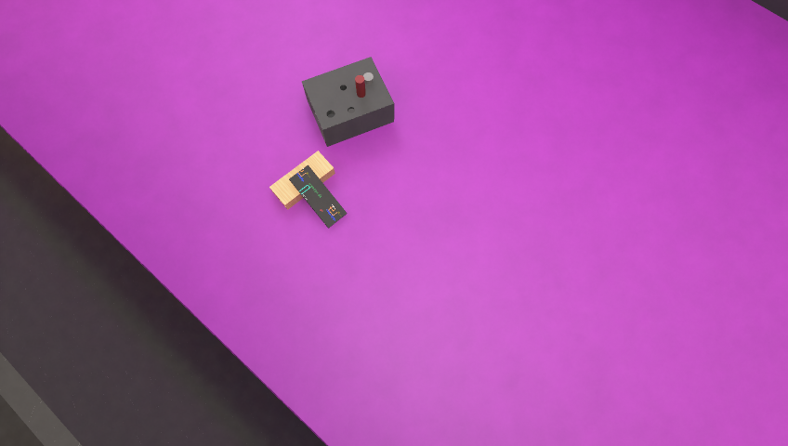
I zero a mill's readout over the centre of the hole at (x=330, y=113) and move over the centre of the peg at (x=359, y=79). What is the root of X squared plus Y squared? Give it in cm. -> 6.4
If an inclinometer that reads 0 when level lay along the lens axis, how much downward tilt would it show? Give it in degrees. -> 71
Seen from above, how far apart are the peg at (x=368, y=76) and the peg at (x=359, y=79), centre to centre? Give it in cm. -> 3.0
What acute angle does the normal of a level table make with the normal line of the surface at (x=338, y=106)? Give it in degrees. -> 1
